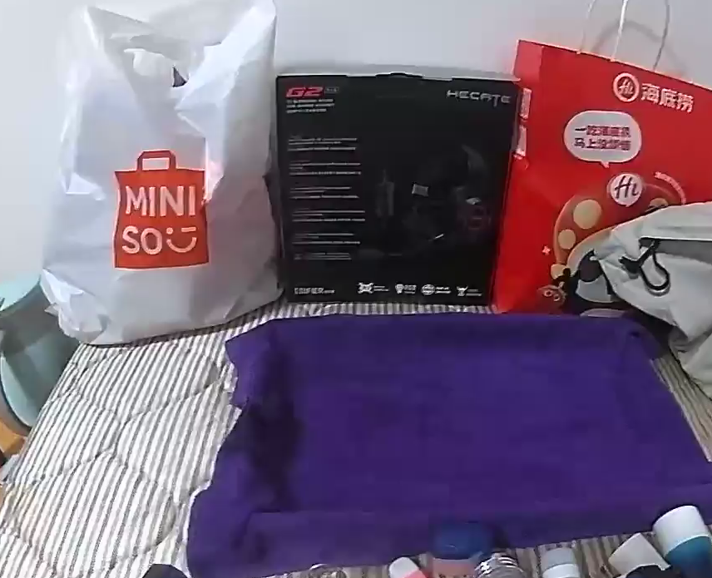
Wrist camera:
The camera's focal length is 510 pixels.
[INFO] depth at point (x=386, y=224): 489 millimeters.
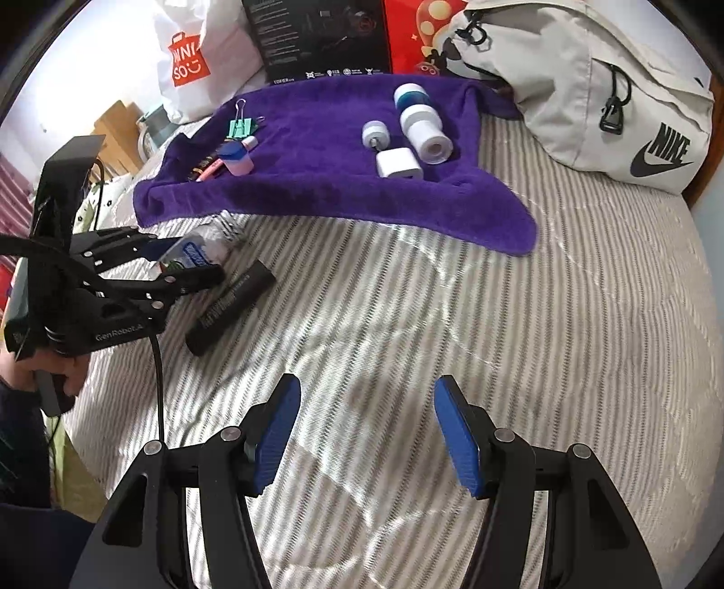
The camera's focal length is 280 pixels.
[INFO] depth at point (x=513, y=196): 149 millimeters.
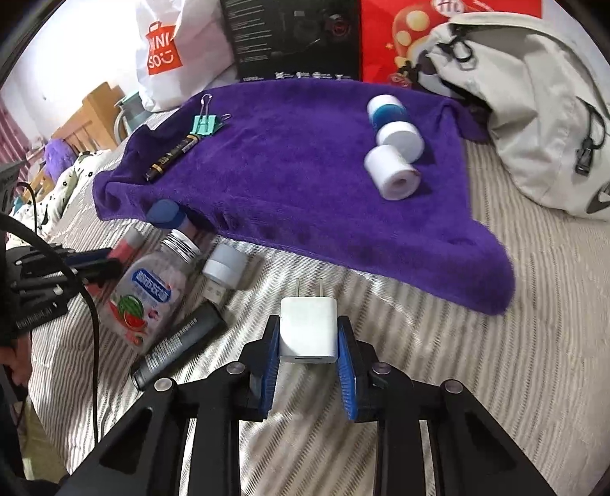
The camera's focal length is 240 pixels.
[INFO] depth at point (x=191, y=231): 163 millimeters.
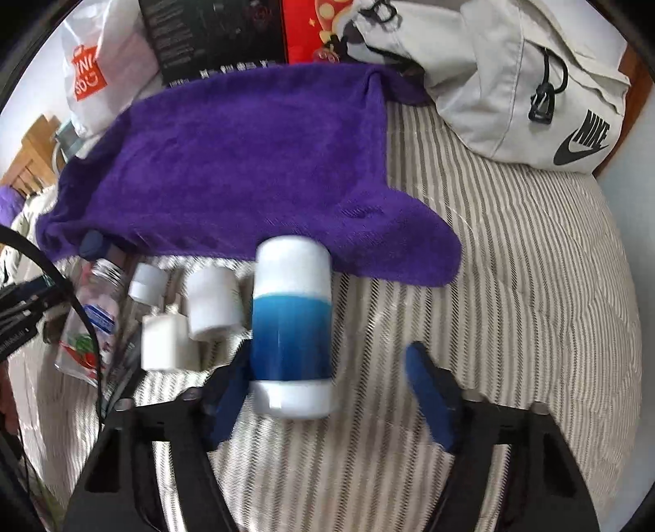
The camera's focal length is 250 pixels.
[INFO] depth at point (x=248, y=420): 108 millimeters.
